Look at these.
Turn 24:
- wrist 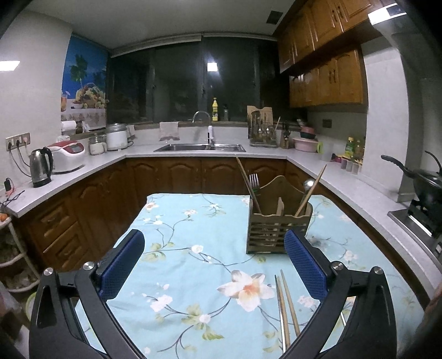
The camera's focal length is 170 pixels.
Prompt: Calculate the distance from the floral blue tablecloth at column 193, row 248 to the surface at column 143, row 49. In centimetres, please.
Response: ~244.6 cm

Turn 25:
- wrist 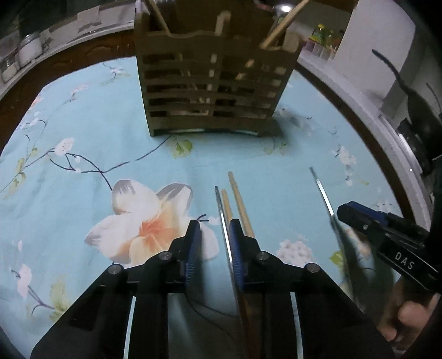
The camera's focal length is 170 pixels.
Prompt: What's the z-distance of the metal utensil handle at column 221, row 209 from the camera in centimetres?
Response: ~14.8 cm

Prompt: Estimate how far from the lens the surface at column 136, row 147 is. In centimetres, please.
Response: ~17.1 cm

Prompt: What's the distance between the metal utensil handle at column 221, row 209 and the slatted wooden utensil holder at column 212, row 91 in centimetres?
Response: ~11.2 cm

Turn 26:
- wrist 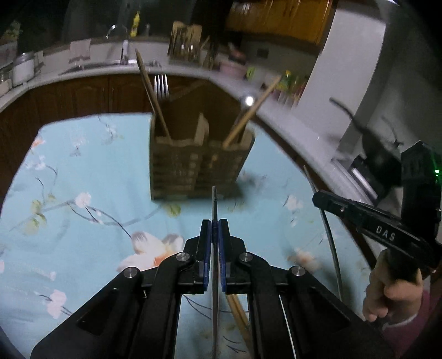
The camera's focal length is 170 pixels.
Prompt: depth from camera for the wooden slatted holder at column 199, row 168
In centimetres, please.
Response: ~25.4 cm

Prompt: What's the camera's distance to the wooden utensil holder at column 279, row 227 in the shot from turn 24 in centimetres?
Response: ~35.6 cm

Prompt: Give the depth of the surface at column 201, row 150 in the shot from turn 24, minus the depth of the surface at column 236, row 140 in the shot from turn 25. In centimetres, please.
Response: 128.3 cm

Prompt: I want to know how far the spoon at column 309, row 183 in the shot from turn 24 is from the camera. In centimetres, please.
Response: ~37.9 cm

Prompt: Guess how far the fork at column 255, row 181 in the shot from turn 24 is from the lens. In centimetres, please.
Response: ~41.2 cm

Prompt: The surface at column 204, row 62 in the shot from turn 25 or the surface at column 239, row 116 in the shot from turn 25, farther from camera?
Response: the surface at column 239, row 116 in the shot from turn 25

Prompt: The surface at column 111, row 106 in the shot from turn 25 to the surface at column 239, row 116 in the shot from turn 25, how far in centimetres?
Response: ~18.8 cm

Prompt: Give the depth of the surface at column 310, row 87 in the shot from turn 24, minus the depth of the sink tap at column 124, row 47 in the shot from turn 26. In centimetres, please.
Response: 27.2 cm

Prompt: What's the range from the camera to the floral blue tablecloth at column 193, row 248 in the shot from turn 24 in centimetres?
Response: ~41.2 cm

